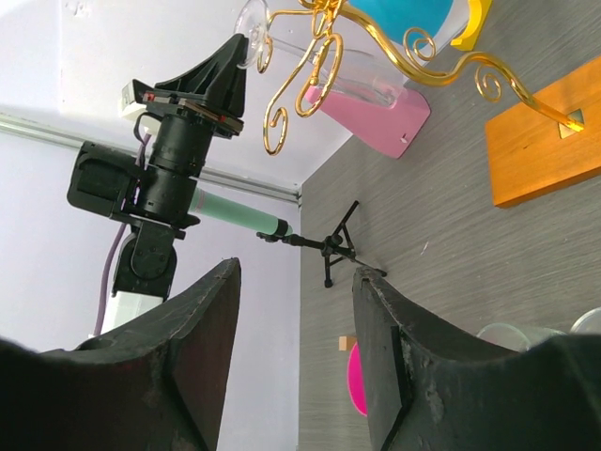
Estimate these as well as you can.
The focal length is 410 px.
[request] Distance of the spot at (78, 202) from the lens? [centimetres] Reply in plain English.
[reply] The depth of the spot at (78, 202) is 40.6 cm.
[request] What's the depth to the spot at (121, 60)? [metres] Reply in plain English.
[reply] The spot at (121, 60) appears at a camera distance of 0.743 m.
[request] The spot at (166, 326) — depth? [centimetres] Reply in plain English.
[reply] Relative to the camera, the spot at (166, 326) sits at a depth of 8.7 cm.
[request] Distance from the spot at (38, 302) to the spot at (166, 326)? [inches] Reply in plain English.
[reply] The 3D distance between the spot at (166, 326) and the spot at (38, 302) comes to 34.1 in.
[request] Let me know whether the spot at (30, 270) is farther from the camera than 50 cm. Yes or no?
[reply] Yes.
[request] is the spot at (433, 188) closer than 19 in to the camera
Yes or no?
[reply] No.
